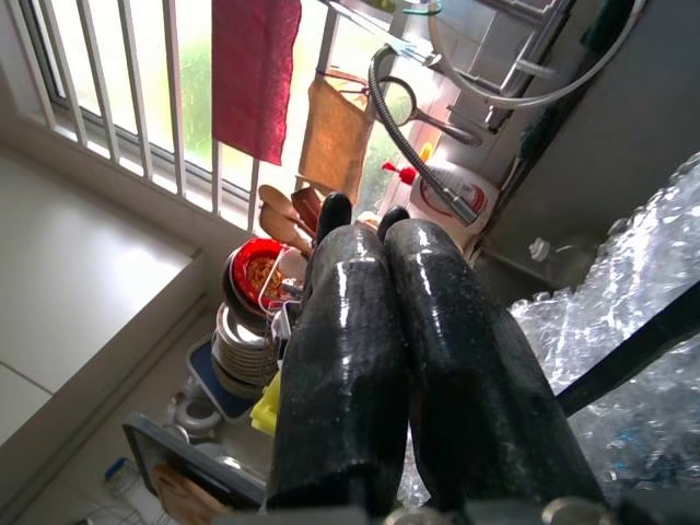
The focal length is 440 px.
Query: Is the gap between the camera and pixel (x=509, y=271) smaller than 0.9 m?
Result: yes
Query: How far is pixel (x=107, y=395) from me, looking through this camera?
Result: about 1.034 m
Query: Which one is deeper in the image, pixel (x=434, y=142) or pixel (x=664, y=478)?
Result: pixel (x=434, y=142)
